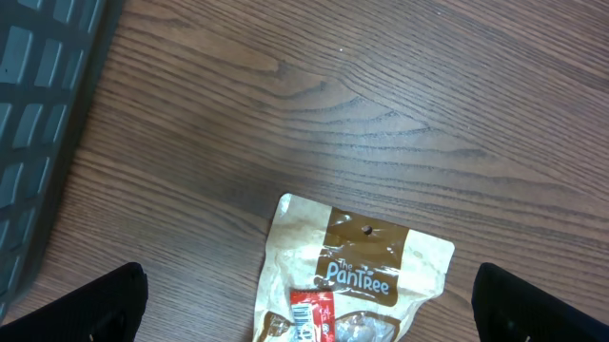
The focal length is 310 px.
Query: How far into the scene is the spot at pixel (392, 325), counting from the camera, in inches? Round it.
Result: Close to 10 in.
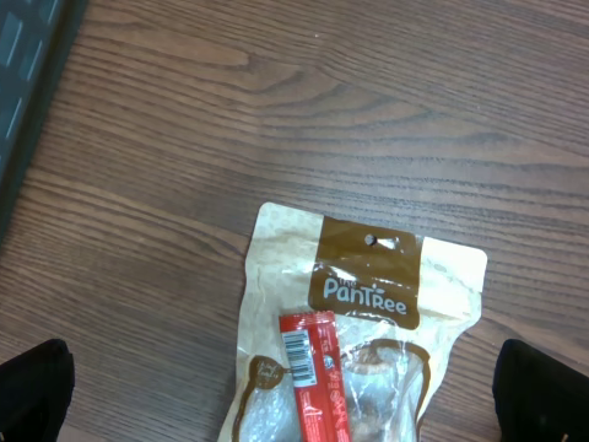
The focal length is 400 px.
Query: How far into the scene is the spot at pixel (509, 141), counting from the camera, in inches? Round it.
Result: Close to 11 in.
